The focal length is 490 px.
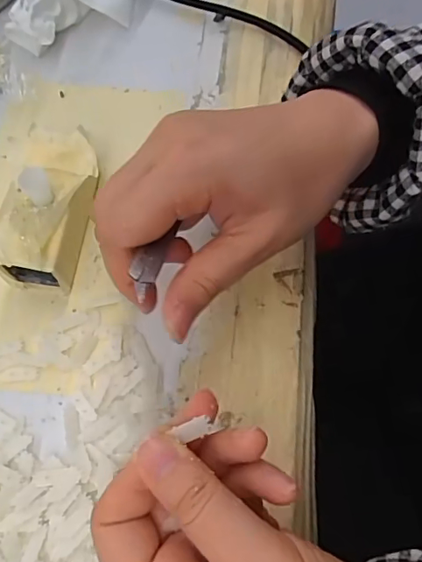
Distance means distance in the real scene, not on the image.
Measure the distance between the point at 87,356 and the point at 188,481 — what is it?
0.105 m

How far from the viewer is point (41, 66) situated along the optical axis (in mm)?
317

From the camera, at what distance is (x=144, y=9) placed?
333mm

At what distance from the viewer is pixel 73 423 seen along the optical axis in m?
0.238

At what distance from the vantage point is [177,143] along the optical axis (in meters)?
0.190

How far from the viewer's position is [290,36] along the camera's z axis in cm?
31.7

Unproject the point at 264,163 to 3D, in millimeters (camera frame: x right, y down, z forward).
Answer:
(21, -46, 193)

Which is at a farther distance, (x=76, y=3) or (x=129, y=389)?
(x=76, y=3)

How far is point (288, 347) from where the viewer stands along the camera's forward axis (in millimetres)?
255

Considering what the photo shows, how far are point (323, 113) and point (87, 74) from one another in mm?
183

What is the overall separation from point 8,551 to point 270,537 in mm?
128

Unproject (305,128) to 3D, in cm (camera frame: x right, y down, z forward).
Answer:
(3.8, -6.2, 20.1)

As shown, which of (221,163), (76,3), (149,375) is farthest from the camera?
(76,3)

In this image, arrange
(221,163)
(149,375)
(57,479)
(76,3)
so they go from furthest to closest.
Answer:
1. (76,3)
2. (149,375)
3. (57,479)
4. (221,163)

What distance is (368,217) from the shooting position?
25.3 cm

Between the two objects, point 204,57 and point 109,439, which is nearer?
point 109,439

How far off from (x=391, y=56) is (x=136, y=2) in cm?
20.0

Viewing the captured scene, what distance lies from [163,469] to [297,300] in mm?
125

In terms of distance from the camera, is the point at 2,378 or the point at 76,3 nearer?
the point at 2,378

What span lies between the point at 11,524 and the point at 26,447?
3.3cm

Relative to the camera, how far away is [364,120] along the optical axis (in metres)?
0.216

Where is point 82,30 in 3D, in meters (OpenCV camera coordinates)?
(-0.086, -0.167, 0.324)

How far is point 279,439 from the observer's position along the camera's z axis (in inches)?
9.33
